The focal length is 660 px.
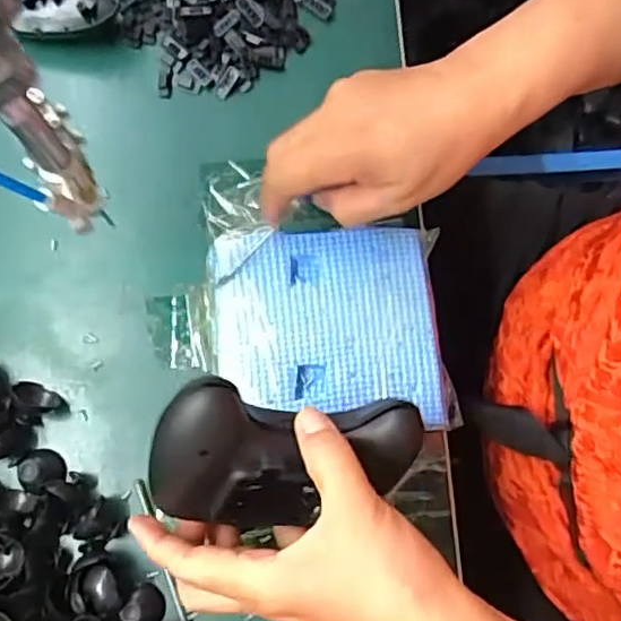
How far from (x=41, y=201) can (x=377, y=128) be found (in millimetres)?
161

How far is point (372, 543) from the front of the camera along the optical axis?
0.26 meters

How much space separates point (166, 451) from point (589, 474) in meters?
0.22

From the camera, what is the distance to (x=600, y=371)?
324 mm

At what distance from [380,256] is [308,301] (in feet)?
0.17

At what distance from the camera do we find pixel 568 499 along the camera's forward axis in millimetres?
393

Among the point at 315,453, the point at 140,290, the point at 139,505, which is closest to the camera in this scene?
the point at 315,453

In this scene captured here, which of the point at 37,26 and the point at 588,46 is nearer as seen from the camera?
the point at 588,46

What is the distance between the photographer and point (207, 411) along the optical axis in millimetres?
262

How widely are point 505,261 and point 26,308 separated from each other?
1.234ft

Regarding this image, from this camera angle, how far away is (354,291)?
390mm

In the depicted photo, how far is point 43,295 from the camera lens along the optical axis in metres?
0.42

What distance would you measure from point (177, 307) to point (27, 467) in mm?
125

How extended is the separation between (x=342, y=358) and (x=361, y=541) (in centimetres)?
13.5

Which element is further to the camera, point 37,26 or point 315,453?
point 37,26

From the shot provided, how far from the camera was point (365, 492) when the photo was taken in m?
0.27

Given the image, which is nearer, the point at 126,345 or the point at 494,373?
the point at 126,345

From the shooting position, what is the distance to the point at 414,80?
0.34 meters

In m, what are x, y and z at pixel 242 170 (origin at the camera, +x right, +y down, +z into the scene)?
(-0.043, -0.087, 0.430)

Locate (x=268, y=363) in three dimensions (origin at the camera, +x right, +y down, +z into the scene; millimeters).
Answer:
(-24, 32, 379)

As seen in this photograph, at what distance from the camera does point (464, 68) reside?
1.109 feet

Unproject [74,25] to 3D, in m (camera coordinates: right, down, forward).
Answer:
(-0.153, -0.182, 0.450)

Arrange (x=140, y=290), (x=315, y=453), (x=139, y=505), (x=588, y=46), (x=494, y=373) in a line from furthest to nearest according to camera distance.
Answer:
(x=494, y=373) → (x=140, y=290) → (x=139, y=505) → (x=588, y=46) → (x=315, y=453)
